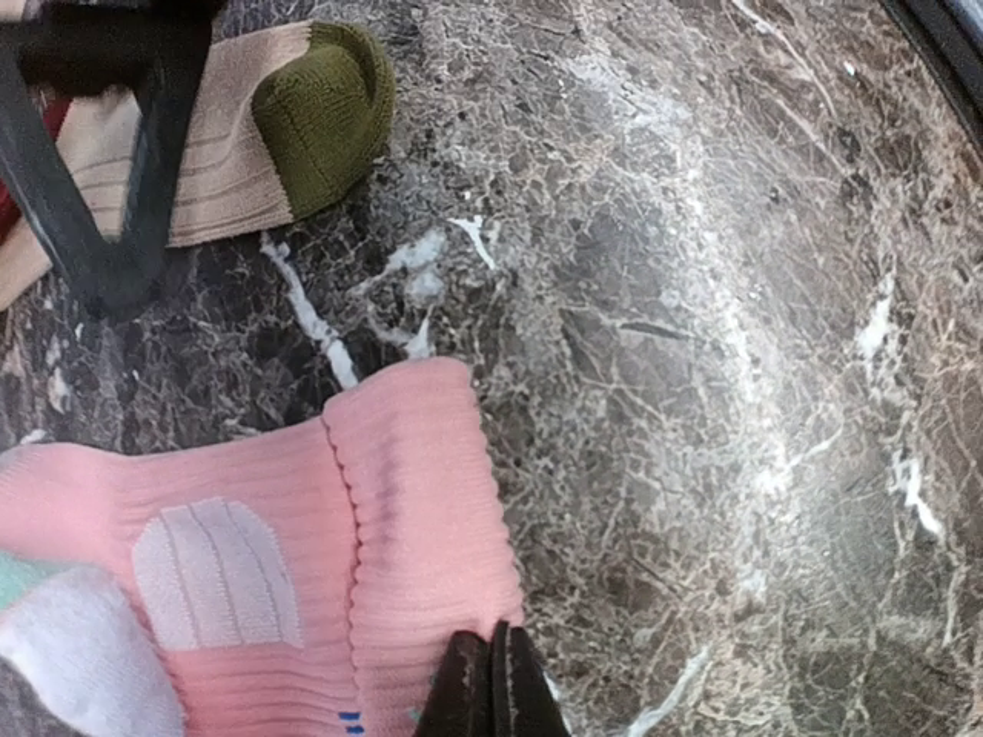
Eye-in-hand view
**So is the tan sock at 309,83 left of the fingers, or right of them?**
That's left.

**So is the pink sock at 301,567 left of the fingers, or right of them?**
That's left.

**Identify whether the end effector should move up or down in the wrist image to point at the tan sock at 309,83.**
Up.

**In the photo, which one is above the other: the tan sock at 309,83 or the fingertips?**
In the photo, the tan sock at 309,83 is above the fingertips.

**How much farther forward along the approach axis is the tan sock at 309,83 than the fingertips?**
Estimated 8.9 cm.

